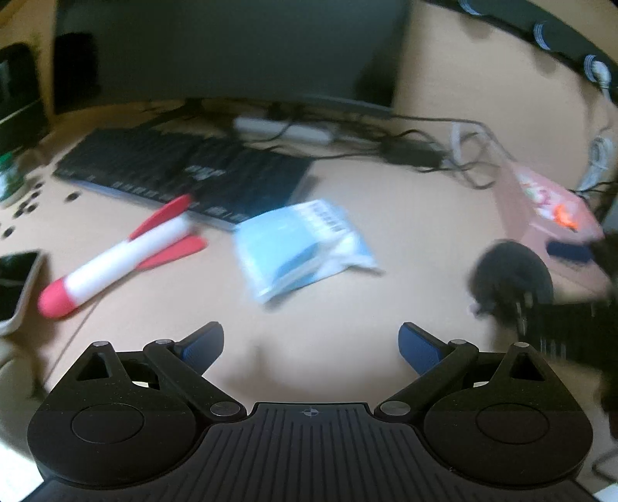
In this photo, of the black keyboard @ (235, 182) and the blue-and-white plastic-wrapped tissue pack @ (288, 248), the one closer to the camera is the blue-and-white plastic-wrapped tissue pack.
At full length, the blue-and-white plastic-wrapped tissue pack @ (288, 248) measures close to 3.9 inches.
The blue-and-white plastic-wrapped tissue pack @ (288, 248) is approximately 2.8 inches in width.
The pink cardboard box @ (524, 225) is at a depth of 11.7 inches.
